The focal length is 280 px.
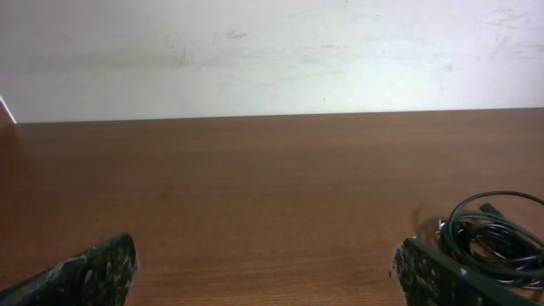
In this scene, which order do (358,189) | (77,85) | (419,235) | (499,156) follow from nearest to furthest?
1. (419,235)
2. (358,189)
3. (499,156)
4. (77,85)

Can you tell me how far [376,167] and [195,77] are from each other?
1.325 feet

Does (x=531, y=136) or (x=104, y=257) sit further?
(x=531, y=136)

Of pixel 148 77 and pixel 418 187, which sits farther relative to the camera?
pixel 148 77

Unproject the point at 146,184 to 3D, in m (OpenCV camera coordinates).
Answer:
(-0.189, 0.046, 0.413)

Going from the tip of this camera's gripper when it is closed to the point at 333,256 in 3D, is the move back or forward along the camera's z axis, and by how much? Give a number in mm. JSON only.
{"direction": "forward", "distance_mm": 202}

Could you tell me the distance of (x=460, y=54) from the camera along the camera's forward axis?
1.882ft

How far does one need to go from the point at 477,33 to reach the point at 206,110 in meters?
0.588

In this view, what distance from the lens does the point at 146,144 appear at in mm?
522

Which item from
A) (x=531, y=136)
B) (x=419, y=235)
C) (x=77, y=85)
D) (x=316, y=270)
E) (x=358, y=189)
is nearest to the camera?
(x=316, y=270)

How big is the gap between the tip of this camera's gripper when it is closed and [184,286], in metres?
0.216

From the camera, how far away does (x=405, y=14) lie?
533mm

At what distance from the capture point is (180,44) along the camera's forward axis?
1.804 feet

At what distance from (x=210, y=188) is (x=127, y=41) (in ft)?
1.201

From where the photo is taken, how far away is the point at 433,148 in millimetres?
492

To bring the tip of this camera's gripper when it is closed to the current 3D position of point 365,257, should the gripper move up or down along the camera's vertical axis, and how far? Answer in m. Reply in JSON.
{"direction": "down", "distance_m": 0.078}

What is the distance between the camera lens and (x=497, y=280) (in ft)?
0.852

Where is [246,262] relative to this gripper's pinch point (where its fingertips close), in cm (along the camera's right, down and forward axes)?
(-2.7, 8.2, 19.7)

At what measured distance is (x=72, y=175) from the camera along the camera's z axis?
436mm

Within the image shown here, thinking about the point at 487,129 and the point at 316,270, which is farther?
the point at 487,129

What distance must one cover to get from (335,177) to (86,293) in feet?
1.241

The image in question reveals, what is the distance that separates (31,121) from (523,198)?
935 mm

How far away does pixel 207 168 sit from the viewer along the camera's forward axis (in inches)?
17.60

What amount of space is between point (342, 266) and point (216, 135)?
0.357 meters

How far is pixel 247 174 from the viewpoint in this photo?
0.431 m

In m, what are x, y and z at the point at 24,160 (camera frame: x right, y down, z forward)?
(-0.436, 0.012, 0.480)

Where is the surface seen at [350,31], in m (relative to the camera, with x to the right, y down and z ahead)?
(0.155, -0.244, 0.546)
